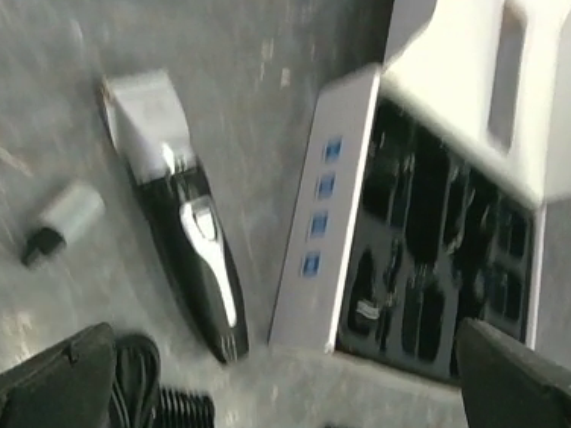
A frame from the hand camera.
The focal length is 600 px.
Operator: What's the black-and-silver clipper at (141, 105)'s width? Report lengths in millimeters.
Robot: 39mm
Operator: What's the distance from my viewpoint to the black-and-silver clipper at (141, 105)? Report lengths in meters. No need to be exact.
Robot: 0.34m
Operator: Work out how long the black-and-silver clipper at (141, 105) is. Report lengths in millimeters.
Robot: 176mm
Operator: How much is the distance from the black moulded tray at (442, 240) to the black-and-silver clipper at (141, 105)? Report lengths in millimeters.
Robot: 270mm
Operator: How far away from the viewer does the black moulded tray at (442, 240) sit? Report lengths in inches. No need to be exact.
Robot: 19in
